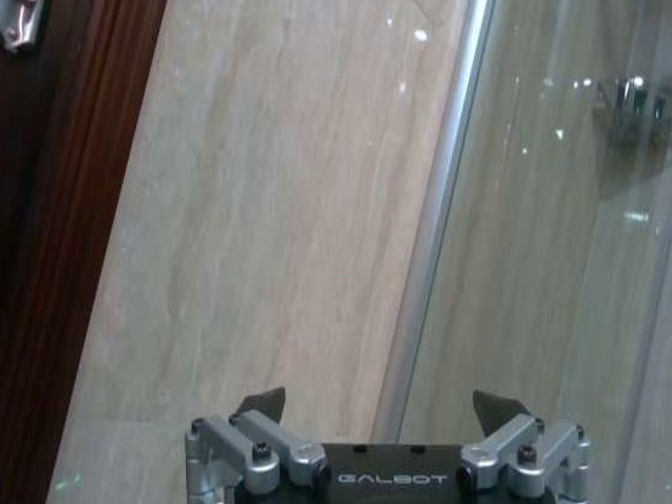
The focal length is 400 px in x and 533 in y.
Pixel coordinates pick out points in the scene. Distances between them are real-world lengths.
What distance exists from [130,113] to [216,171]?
11.0cm

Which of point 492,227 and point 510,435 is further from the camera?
point 492,227

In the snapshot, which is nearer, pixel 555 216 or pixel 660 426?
pixel 660 426

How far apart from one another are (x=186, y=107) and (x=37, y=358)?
0.861ft

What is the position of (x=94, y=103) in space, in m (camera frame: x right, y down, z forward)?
(-0.255, -0.117, 0.442)

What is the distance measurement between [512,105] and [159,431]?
2.194ft

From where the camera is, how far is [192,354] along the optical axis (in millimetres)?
535

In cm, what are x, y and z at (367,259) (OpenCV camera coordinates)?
(5.5, 1.0, 69.0)

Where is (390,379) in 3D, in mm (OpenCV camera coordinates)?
(101, 177, 727)

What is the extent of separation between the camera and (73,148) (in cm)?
43.8

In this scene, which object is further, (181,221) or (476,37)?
(476,37)

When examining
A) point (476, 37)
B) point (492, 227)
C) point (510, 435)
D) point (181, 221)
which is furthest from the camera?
point (476, 37)

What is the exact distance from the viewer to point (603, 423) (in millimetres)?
511

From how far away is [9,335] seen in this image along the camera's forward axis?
43.4 centimetres

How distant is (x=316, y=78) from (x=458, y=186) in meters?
0.313

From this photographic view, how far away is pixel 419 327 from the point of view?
72.3 centimetres

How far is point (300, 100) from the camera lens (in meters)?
0.595

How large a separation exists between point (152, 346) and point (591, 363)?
590 mm

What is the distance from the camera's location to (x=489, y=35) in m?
0.776

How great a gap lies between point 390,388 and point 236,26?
0.505 meters

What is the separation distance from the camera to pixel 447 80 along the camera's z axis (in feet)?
2.549

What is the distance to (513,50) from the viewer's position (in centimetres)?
73.4

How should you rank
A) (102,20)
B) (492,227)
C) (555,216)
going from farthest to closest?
(492,227) → (555,216) → (102,20)
